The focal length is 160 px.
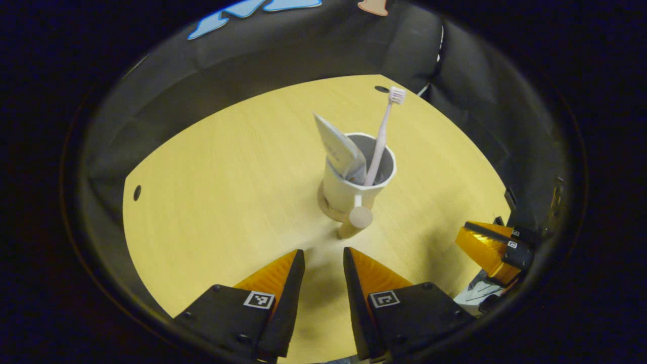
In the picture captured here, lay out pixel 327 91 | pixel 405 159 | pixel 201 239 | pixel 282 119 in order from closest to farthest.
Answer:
pixel 201 239 < pixel 405 159 < pixel 282 119 < pixel 327 91

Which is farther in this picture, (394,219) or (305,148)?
(305,148)

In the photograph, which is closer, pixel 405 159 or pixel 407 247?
pixel 407 247

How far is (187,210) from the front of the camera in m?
0.27

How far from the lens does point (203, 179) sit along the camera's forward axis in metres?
0.30

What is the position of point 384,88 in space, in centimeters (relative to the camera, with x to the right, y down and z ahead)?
(23.7, -42.8, 49.2)

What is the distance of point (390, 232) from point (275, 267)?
21.9cm

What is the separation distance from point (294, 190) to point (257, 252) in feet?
0.47

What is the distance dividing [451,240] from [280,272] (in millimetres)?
339

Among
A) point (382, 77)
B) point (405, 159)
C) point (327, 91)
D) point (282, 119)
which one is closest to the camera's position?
point (405, 159)

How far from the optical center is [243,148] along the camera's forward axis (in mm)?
342

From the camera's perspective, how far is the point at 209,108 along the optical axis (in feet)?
1.38

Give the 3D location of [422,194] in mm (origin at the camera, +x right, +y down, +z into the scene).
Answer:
(208, 22, 293)

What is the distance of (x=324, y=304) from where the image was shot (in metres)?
0.20

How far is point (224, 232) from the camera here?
251 mm

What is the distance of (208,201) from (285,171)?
187 mm

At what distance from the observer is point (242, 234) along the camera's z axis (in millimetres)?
251

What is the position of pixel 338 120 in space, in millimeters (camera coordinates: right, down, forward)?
(39, -195, 392)

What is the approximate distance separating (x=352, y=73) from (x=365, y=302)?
2.662 feet

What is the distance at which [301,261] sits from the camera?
0.13 m

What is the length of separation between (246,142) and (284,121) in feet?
0.39

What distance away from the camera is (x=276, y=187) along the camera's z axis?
0.29 m

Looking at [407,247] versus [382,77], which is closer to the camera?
[407,247]
